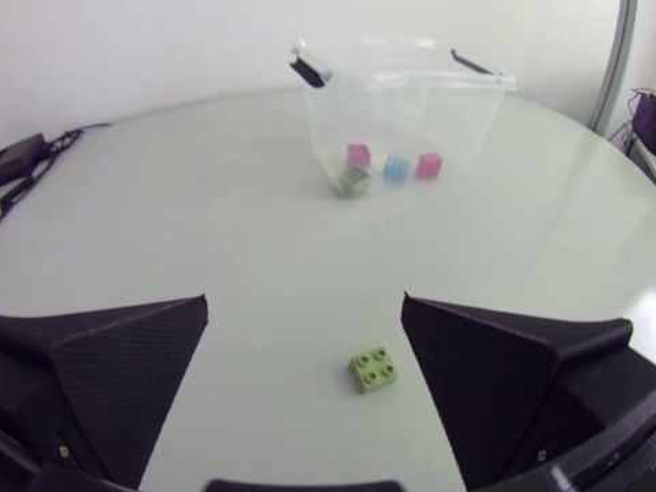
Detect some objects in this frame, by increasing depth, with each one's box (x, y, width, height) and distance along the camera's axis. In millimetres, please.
1. green toy brick: [351, 347, 46, 46]; 235 mm
2. clear plastic bin: [292, 38, 224, 157]; 334 mm
3. pink toy block: [346, 144, 25, 23]; 376 mm
4. green toy brick: [338, 167, 33, 29]; 395 mm
5. blue toy block: [383, 156, 26, 28]; 405 mm
6. pink toy block: [416, 153, 26, 25]; 420 mm

